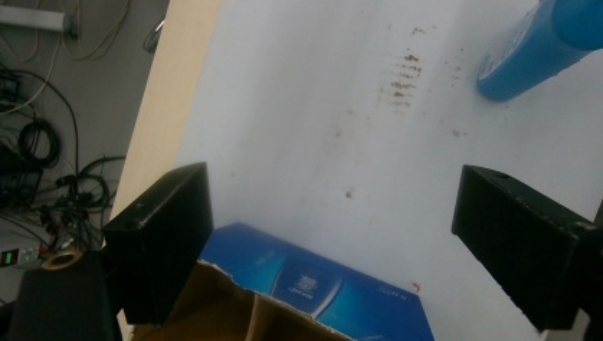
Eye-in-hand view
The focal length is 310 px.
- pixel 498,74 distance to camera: 11.6 inches
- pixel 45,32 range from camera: 50.5 inches
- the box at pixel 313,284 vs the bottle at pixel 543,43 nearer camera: the bottle
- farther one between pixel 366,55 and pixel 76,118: pixel 76,118
